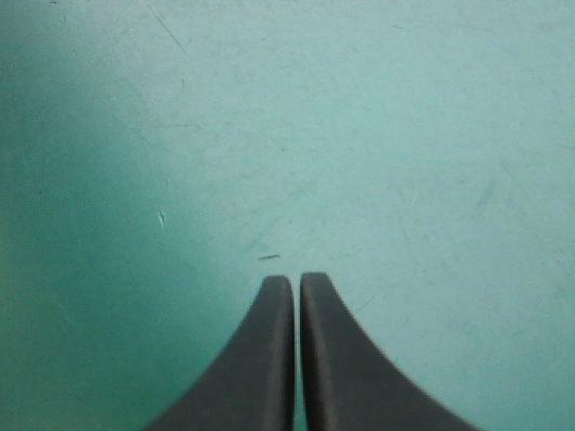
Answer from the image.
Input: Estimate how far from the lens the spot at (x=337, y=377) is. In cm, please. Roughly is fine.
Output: 8cm
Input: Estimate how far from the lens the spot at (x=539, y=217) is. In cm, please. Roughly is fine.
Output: 24cm
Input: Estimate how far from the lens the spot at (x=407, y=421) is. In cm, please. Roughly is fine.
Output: 7cm
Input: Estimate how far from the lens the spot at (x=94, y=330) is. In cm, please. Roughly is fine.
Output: 23cm
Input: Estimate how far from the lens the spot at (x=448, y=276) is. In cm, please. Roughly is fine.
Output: 23cm
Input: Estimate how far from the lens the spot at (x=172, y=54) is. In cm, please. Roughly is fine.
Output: 27cm
